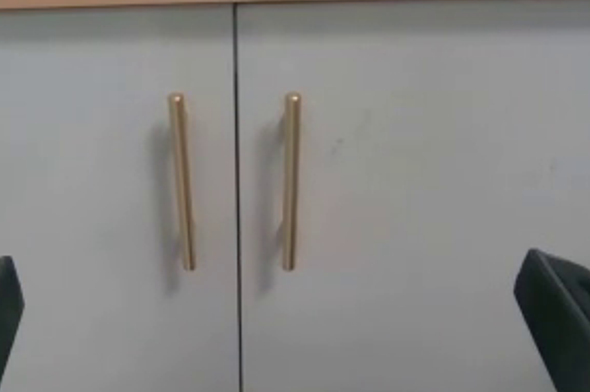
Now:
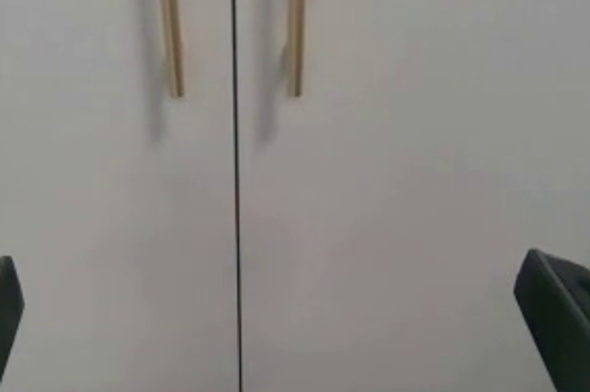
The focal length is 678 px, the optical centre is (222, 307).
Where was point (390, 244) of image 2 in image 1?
[373, 368]
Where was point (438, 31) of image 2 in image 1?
[410, 214]
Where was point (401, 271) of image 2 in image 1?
[382, 388]
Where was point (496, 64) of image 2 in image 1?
[460, 238]
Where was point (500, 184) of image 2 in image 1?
[466, 324]
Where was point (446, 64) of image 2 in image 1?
[418, 238]
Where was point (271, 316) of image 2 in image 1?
out of view
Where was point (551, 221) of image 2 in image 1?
[512, 352]
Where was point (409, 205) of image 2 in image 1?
[388, 339]
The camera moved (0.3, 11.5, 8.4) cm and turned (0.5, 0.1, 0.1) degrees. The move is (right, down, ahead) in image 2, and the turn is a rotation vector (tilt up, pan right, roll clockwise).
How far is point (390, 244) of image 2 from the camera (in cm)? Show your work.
Match in image 1: (373, 368)
Lens distortion: small
Without the rotation = (373, 368) rotated by (-0.5, -0.1, -0.1) degrees = (372, 374)
Disparity in y = 374 - 244 = 130 px
Pixels from centre = 374 - 307 = 67 px
Depth = (focal length · move down - pixels from centre · move ahead) / disparity = (678 · 11.5 - 67 · 8.4) / 130 = (7797 - 562.8) / 130 = 7234.2 / 130 = 55.6 cm
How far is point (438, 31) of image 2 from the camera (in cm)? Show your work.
Match in image 1: (410, 214)
Lens distortion: small
Without the rotation = (410, 214) rotated by (-0.5, -0.1, -0.1) degrees = (408, 220)
Disparity in y = 220 - 31 = 189 px
Pixels from centre = 220 - 307 = -87 px
Depth = (focal length · move down - pixels from centre · move ahead) / disparity = (678 · 11.5 - (-87) · 8.4) / 189 = (7797 - (-730.8)) / 189 = 8527.8 / 189 = 45.1 cm
